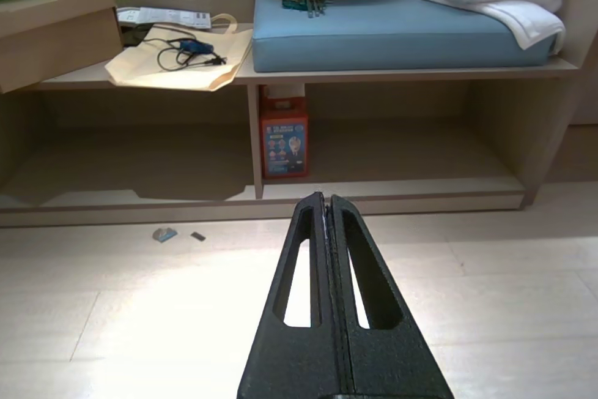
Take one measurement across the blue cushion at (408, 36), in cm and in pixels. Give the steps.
True span ≈ 58.8 cm
Opposite edges: (253, 36), (513, 36)
Span in the image = 513 - 253 = 260 px
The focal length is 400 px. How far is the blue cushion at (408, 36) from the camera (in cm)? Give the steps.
Distance from the camera = focal length * true span / span in the image = 400 * 58.8 / 260 = 90.5 cm
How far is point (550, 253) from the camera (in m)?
1.05
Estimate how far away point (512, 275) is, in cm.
98.9
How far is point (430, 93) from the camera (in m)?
1.43
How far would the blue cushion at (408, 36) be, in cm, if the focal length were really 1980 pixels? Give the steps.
Distance from the camera = focal length * true span / span in the image = 1980 * 58.8 / 260 = 447.8 cm
